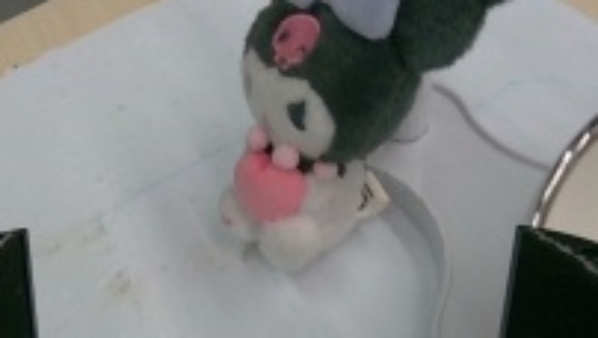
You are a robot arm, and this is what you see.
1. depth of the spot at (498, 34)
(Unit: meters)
0.345 meters.
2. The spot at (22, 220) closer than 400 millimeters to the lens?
Yes.
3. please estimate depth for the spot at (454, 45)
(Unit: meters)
0.207 meters.
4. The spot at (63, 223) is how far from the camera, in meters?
0.292 meters.
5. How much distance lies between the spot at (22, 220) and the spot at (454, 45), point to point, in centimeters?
20.8 centimeters.
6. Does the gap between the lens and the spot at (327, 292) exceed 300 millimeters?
No.
